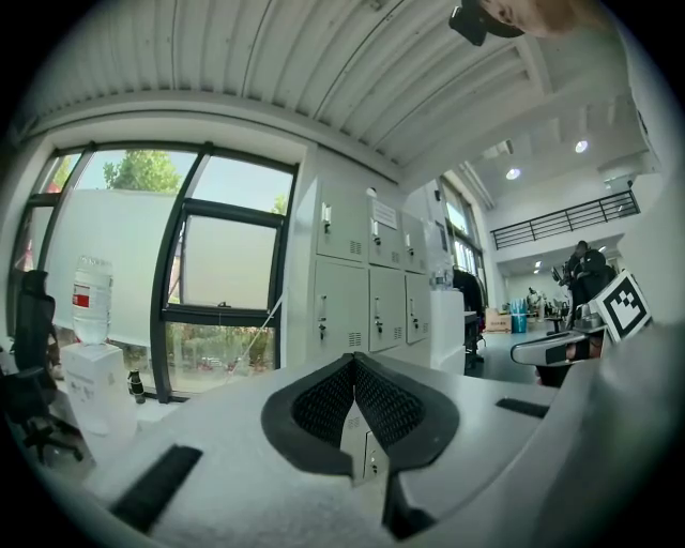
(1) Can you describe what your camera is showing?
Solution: My wide-angle view shows a dark gripper in front of a bright indoor space with pale metal cabinets, large windows, an office chair and a ribbed white ceiling.
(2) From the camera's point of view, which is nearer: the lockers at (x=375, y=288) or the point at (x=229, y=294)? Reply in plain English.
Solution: That would be the lockers at (x=375, y=288).
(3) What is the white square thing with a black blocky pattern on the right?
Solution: It is a printed visual marker, like the tags cameras use for tracking.
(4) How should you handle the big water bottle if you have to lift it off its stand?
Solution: Keep it upright and grip it firmly.
